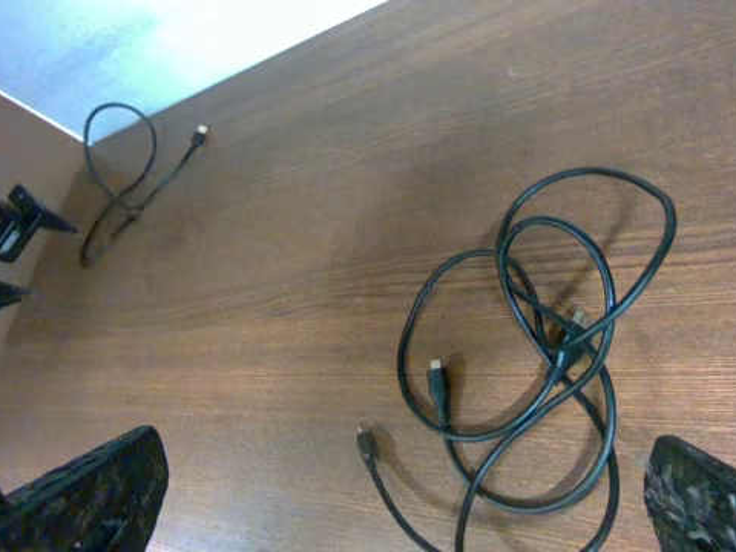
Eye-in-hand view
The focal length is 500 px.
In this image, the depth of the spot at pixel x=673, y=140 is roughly 34.5 centimeters.
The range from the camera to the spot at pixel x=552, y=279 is 35.9 centimeters.
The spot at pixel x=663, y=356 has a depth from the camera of 29.6 centimeters.
